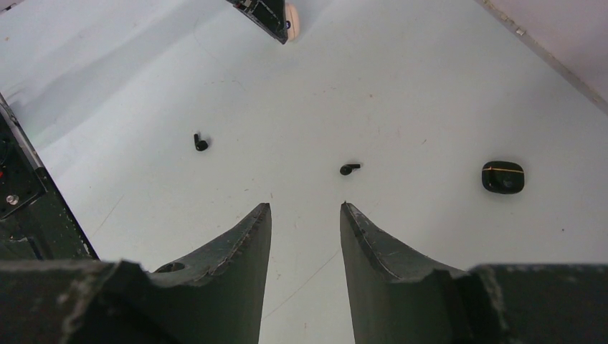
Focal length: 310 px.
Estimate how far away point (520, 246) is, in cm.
41.0
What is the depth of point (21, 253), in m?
0.43
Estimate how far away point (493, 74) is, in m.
0.47
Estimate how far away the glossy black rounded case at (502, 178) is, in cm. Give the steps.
Physical size ≈ 4.4 cm
Endpoints: (502, 161), (502, 193)
Size in pixels = 193 − 161 = 32 px
Distance from the camera = focal length × physical size ÷ size in pixels = 310 × 4.4 ÷ 32 = 42.6 cm
